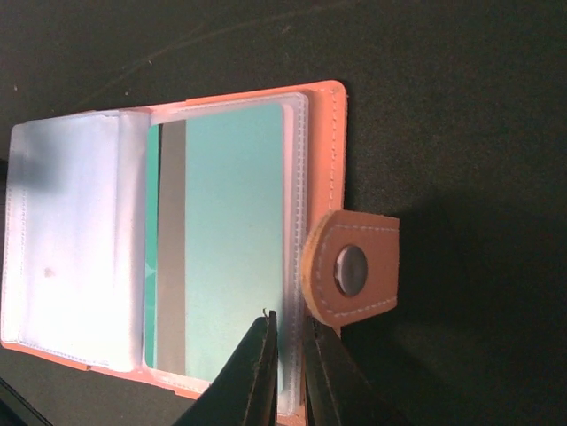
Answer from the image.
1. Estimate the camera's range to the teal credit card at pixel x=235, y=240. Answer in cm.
Close to 10.7 cm.
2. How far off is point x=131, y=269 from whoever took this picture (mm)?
It's about 123 mm away.
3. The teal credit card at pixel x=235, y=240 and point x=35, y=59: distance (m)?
Estimated: 0.146 m.
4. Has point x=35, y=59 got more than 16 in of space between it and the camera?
no
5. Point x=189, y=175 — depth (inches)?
Somewhere near 4.5 in.
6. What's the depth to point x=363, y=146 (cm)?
The depth is 10.2 cm.
